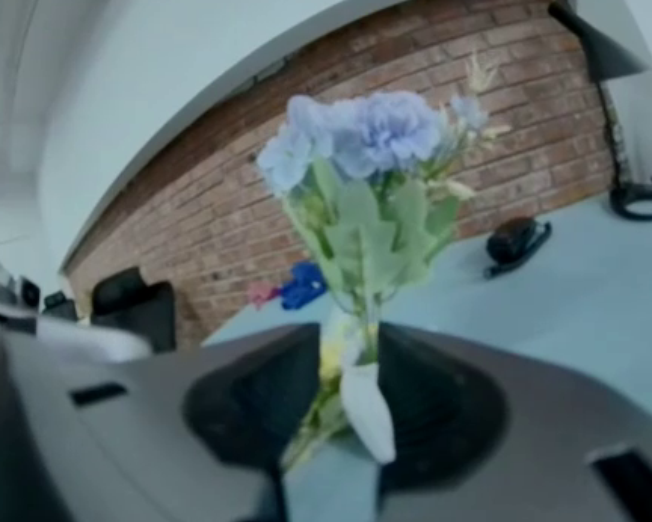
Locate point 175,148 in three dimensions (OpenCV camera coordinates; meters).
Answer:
(-0.644, -0.438, 0.788)

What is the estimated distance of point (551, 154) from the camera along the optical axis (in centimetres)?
37.9

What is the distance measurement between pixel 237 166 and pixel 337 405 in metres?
0.748

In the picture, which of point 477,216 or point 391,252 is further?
point 477,216

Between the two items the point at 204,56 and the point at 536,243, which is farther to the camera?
the point at 204,56

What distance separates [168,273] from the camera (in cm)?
108.6

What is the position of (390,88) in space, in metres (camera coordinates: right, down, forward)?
(0.164, -0.446, 0.465)

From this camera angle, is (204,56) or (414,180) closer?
(414,180)

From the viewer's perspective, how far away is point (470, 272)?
0.400m

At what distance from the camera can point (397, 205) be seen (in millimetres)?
111

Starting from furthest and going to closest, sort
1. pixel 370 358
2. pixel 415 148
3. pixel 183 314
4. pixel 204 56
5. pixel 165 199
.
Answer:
1. pixel 183 314
2. pixel 165 199
3. pixel 204 56
4. pixel 370 358
5. pixel 415 148

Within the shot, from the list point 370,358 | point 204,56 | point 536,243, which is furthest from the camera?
point 204,56

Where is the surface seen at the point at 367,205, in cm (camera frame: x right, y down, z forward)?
(2.1, -2.8, 11.1)

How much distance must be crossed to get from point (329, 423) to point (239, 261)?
74.5cm

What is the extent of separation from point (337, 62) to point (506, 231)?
0.608 metres

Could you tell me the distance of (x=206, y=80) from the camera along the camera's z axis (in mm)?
493

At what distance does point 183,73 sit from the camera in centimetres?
51.1

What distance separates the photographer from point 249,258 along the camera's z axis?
82.6 centimetres

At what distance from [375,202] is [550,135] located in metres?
0.664

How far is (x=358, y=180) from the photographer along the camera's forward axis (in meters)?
0.100

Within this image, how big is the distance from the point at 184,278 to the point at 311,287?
78.0 cm

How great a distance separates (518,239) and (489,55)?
489 mm

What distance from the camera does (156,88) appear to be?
1.869 ft
